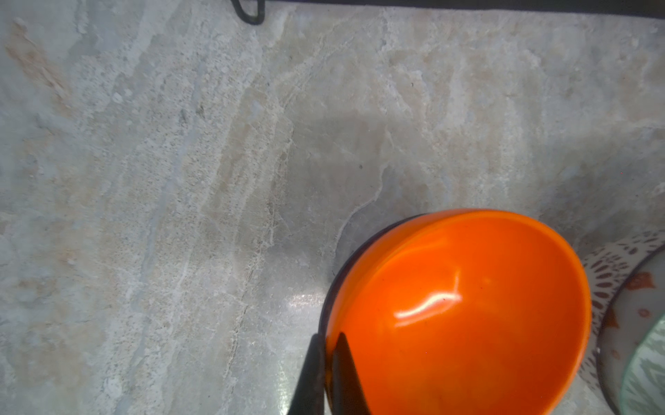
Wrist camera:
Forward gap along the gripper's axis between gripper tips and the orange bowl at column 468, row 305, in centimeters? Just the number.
2.9
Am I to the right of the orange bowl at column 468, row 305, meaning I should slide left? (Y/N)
N.
